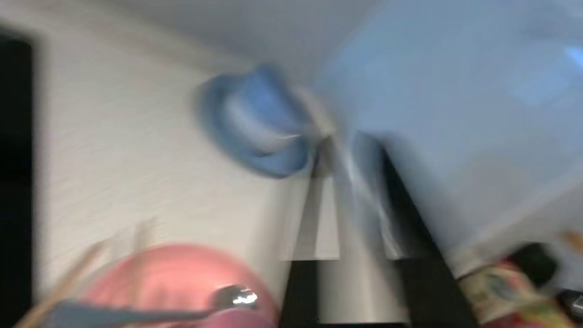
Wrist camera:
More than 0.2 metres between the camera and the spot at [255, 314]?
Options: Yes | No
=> Yes
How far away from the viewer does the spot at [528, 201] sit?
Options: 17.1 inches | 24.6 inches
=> 17.1 inches
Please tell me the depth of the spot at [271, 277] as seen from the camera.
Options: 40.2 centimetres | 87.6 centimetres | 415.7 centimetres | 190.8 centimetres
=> 40.2 centimetres
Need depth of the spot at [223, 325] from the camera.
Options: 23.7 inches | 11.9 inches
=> 11.9 inches
